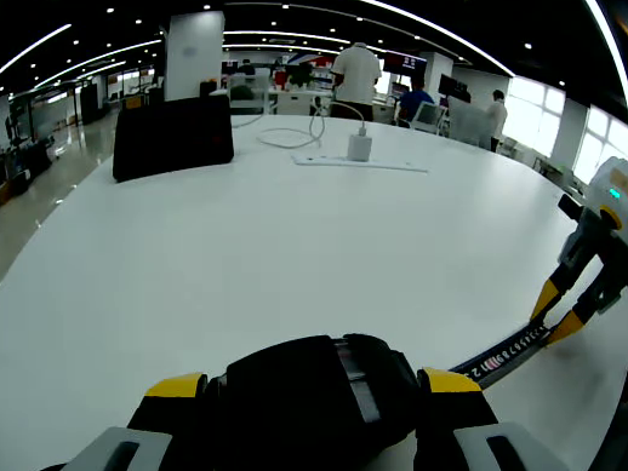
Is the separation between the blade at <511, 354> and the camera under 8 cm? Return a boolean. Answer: false
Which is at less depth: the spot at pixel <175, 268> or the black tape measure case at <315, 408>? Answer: black tape measure case at <315, 408>
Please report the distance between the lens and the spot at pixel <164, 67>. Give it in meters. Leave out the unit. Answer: 3.851
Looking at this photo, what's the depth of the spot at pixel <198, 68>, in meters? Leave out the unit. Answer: 4.001
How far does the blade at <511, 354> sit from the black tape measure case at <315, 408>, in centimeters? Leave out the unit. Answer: 18.9
